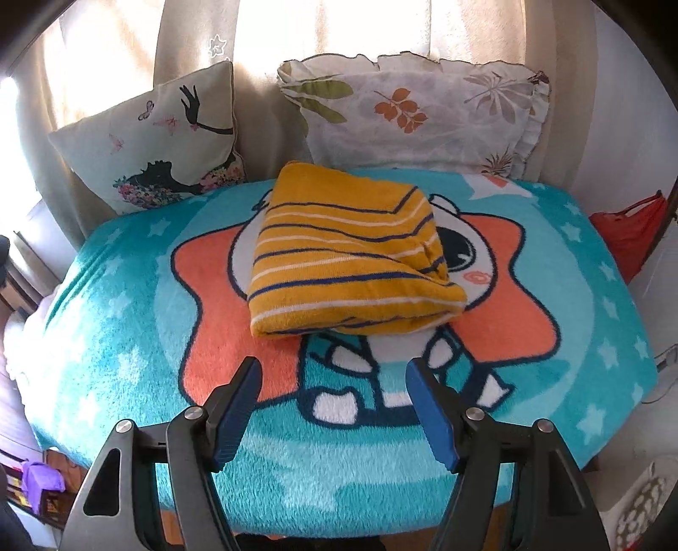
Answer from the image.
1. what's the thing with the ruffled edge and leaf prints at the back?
it's a pillow with a frilly cover.
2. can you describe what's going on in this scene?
two dark gripper fingers reach in over a bed with a fuzzy cartoon-print blanket on it. a folded striped cloth lies in the middle, and two patterned pillows rest at the back in front of curtains.
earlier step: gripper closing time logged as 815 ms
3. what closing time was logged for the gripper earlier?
it was logged as 815 ms.
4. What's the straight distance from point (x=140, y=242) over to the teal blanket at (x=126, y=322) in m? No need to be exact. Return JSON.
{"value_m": 0.17}
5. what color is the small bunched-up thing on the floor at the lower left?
it's purple.
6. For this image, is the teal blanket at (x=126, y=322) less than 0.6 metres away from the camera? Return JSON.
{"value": true}
